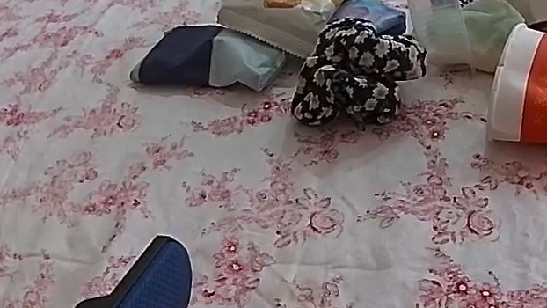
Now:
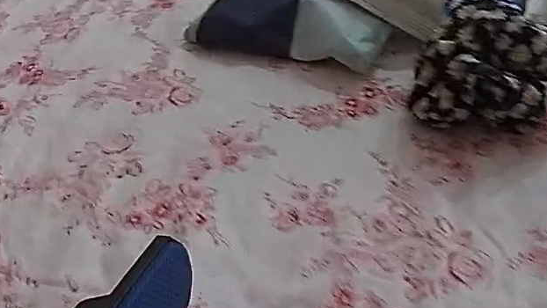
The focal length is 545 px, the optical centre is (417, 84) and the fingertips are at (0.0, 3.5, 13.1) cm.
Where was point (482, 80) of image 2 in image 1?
[337, 83]
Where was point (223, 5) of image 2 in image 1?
[158, 51]
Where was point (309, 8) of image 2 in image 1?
[220, 45]
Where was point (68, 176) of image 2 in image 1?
[44, 185]
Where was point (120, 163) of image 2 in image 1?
[82, 172]
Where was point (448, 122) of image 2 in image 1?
[319, 120]
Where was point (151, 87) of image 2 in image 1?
[105, 118]
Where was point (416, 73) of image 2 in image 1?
[298, 85]
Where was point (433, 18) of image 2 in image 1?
[314, 42]
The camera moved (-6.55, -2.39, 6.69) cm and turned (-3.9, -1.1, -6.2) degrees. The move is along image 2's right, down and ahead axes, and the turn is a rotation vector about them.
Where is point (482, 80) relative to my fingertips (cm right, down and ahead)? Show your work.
In image 1: (337, 83)
Lens distortion: small
With the camera's turn undone = (337, 83) rotated by (3.9, 1.1, 6.2) degrees = (350, 38)
Parallax in x = 350 − 482 = -132 px
Pixels from centre = 350 − 417 = -67 px
Depth = (focal length × move right − pixels from centre × move ahead) ÷ parallax = (545 × (-6.55) − (-67) × 6.69) ÷ (-132) = (-3569.75 − (-448.23)) ÷ (-132) = -3121.52 ÷ (-132) = 23.6 cm
Right of the camera = (x − centre x) × depth ÷ focal length = (482 − 417) × 23.6 ÷ 545 = 2.8 cm
Down from the camera = (y − centre y) × depth ÷ focal length = (80 − 84) × 23.6 ÷ 545 = -0.2 cm
From the fingertips = (right, down, depth) − fingertips = (2.8, -0.2, 23.6) − (0.0, 3.5, 13.1) = (2.8, -3.7, 10.5) cm
Between the fingers? no
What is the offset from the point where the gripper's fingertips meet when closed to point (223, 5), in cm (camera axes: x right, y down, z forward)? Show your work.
In image 1: (158, 51)
Lens distortion: too large to triangulate
Estimated depth ≈ 30.0 cm
Right of the camera ≈ -11.2 cm
Down from the camera ≈ -4.6 cm
From the fingertips = (right, down, depth) − fingertips = (-11.2, -4.6, 30.0) − (0.0, 3.5, 13.1) = (-11.2, -8.1, 16.9) cm
Between the fingers? no
